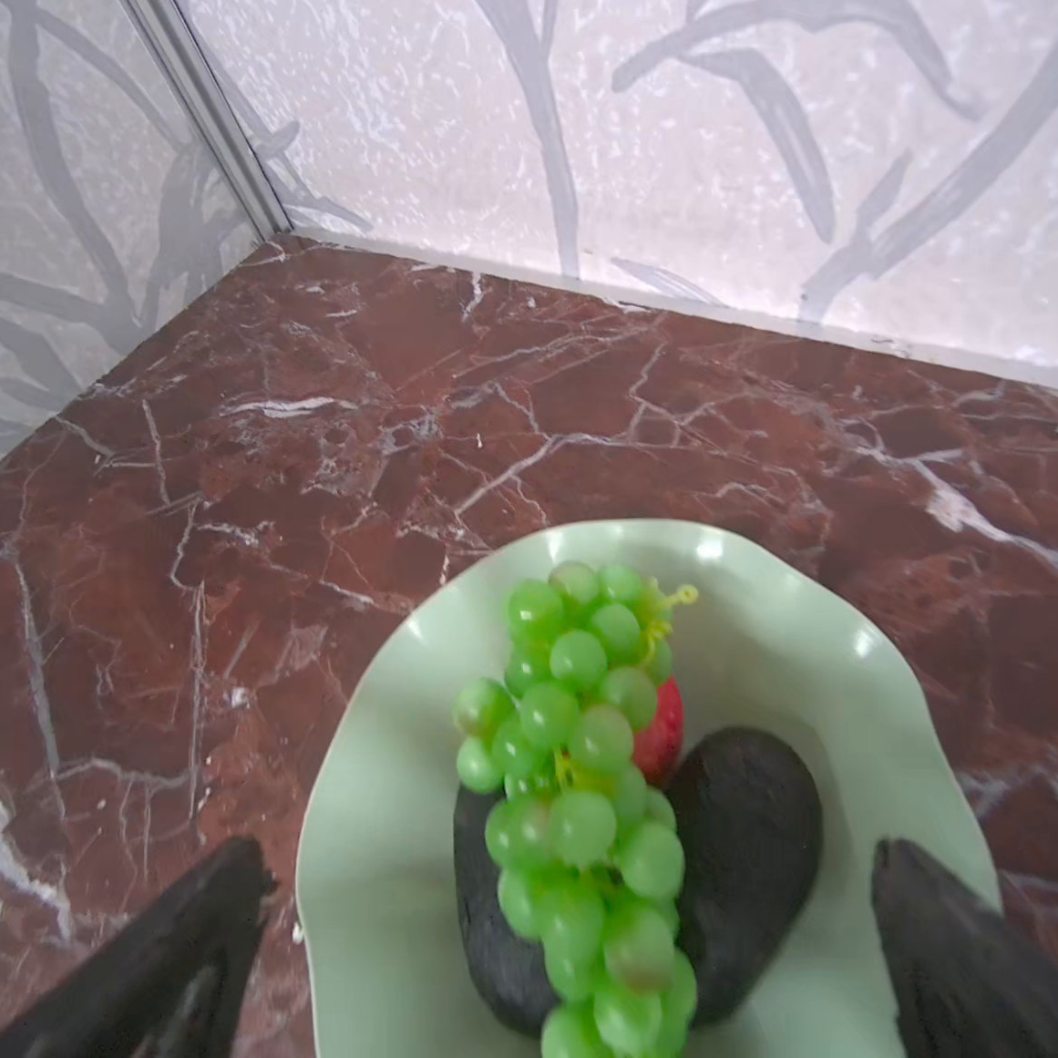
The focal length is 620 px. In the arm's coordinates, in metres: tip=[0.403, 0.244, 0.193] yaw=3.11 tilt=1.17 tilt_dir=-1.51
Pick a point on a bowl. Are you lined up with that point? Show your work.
Bowl: at (898, 721)
Where the gripper would land if it went straight down: (619, 946)
Gap right in the image ≈ 0.099 m
Gap up in the image ≈ 0.063 m
Image right, in the arm's axes = (cos(yaw), sin(yaw)) = (cos(3.11), sin(3.11)) = (-1.000, 0.032)
Image up, in the arm's axes = (-sin(yaw), cos(yaw)) = (-0.032, -1.000)
Move = gap right × image right + gap up × image up = 0.099 × (-1.000, 0.032) + 0.063 × (-0.032, -1.000) = (-0.101, -0.060) m
New position = tip + move = (0.403, 0.244) + (-0.101, -0.060) = (0.302, 0.184) m
Distance to move = √((-0.101)² + (-0.060)²) = 0.117 m
Lined up (within 0.02 m)? 0.117 ≥ 0.02, so no
